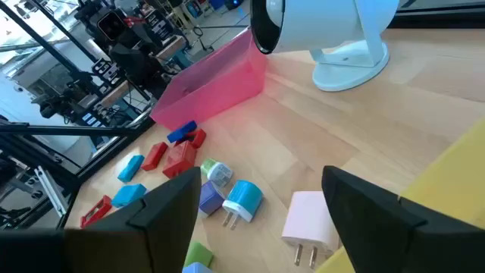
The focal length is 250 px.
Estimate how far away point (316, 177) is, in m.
0.254
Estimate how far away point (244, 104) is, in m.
0.464
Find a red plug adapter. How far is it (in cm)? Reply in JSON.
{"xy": [180, 159], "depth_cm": 39.5}
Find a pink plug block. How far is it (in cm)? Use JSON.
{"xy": [308, 230], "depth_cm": 19.0}
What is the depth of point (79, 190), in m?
0.662
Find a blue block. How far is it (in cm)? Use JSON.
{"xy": [126, 174], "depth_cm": 50.9}
